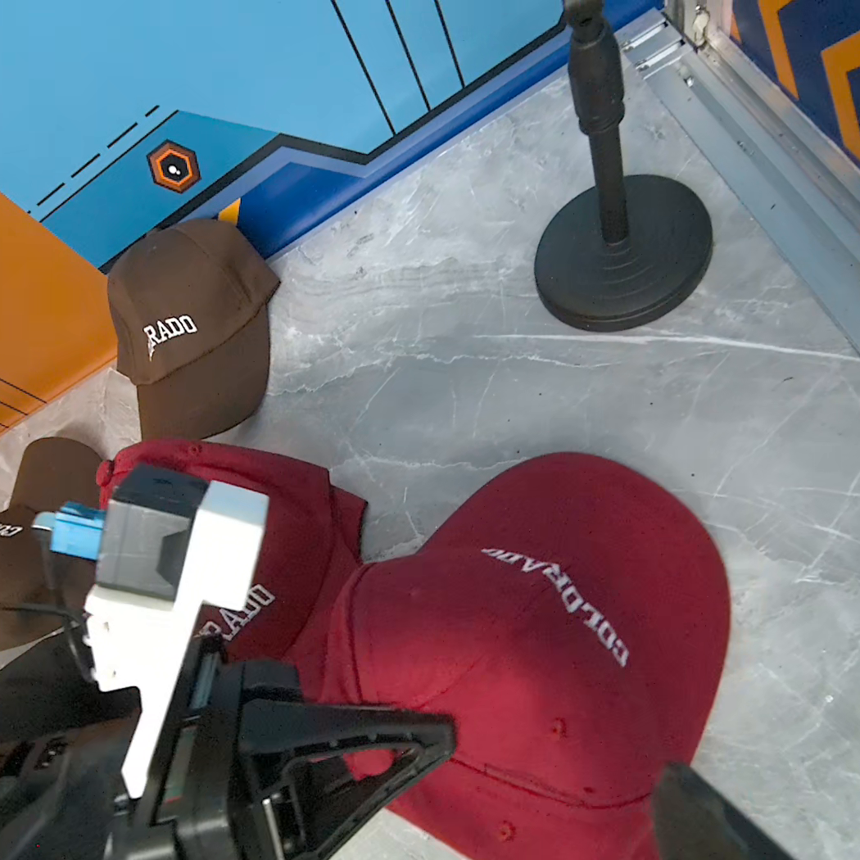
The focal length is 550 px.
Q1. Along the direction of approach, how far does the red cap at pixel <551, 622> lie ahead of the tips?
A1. About 12.0 cm

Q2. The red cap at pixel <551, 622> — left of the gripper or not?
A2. Nope

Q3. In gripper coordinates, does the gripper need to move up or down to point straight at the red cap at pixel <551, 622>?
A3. Down

